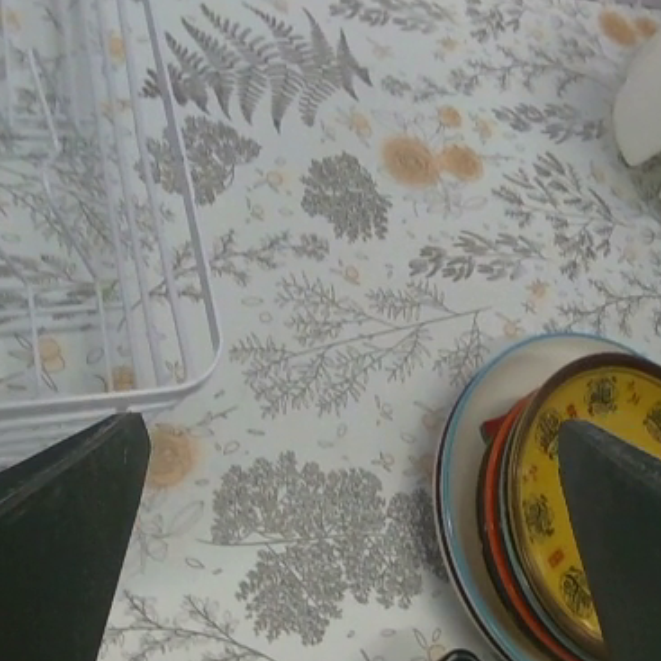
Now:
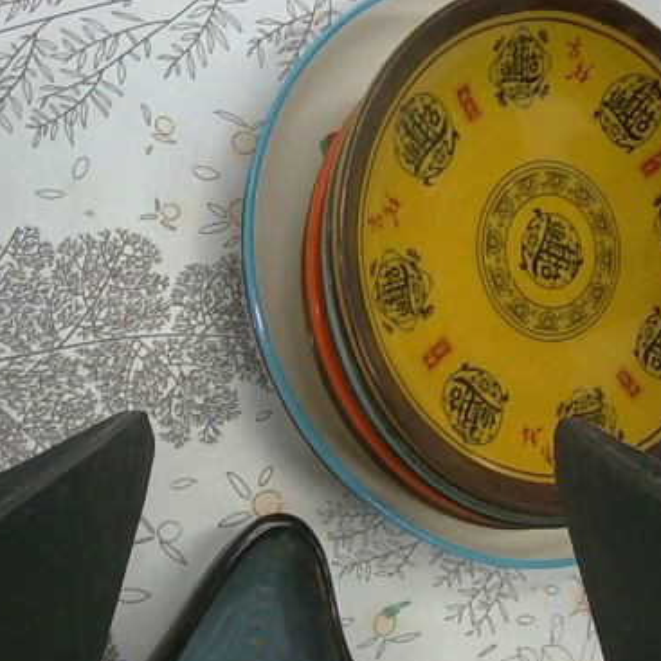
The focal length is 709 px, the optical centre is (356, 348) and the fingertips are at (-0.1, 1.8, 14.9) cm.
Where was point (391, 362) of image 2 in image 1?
[534, 560]
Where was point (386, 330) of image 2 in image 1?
[530, 541]
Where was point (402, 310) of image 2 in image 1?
[537, 530]
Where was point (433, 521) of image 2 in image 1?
out of view
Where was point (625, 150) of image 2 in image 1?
out of view
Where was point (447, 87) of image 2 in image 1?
[562, 405]
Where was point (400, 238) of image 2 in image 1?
[537, 488]
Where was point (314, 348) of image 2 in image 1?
[484, 550]
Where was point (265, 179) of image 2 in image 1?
[454, 446]
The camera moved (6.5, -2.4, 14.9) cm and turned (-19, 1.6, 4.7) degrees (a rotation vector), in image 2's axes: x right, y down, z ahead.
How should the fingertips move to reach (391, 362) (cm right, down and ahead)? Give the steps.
In image 1: (534, 560)
Lens distortion: small
With the camera's turn undone = (534, 560) rotated by (19, -1.6, -4.7) degrees = (513, 305)
Shift in x = 513 − 391 = 122 px
Pixels from centre = 513 − 356 = 157 px
Depth = (focal length × move right − pixels from centre × move ahead) / shift = (709 × 6.5 − 157 × 14.9) / 122 = (4608.5 − 2339.3) / 122 = 2269.2 / 122 = 18.6 cm
Right of the camera = (x − centre x) × depth / focal length = (391 − 356) × 18.6 / 709 = 0.9 cm
Down from the camera = (y − centre y) × depth / focal length = (362 − 348) × 18.6 / 709 = 0.4 cm
Offset = (right, down, depth) − fingertips = (0.9, 0.4, 18.6) − (-0.1, 1.8, 14.9) = (1.0, -1.4, 3.7) cm
Between the fingers? no
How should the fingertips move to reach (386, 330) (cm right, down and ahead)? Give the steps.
In image 1: (530, 541)
Lens distortion: small
With the camera's turn undone = (530, 541) rotated by (19, -1.6, -4.7) degrees = (509, 288)
Shift in x = 509 − 386 = 123 px
Pixels from centre = 509 − 356 = 153 px
Depth = (focal length × move right − pixels from centre × move ahead) / shift = (709 × 6.5 − 153 × 14.9) / 123 = (4608.5 − 2279.7) / 123 = 2328.8 / 123 = 18.9 cm
Right of the camera = (x − centre x) × depth / focal length = (386 − 356) × 18.9 / 709 = 0.8 cm
Down from the camera = (y − centre y) × depth / focal length = (330 − 348) × 18.9 / 709 = -0.5 cm
Offset = (right, down, depth) − fingertips = (0.8, -0.5, 18.9) − (-0.1, 1.8, 14.9) = (0.9, -2.3, 4.0) cm
Between the fingers? no
